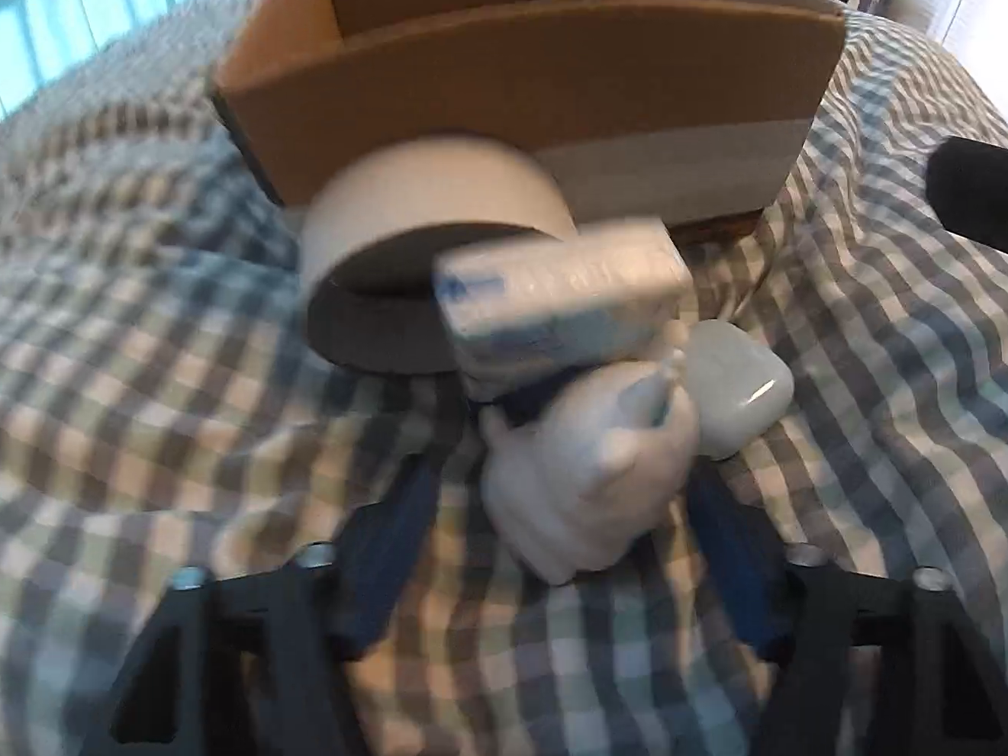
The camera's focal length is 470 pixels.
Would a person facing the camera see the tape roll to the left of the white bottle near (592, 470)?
no
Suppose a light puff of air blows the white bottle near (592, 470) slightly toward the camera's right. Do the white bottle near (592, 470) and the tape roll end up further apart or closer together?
further apart
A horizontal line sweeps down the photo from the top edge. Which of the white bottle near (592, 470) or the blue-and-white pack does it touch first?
the blue-and-white pack
